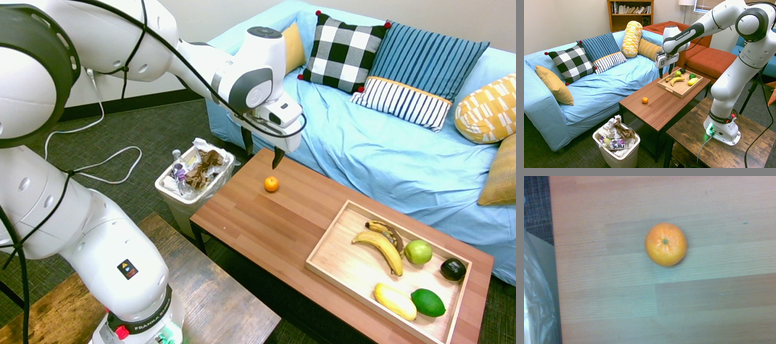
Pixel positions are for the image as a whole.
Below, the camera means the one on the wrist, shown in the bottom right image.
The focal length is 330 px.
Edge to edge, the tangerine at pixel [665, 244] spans 5.1 cm.
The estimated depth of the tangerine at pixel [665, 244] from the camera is 39.1 cm.
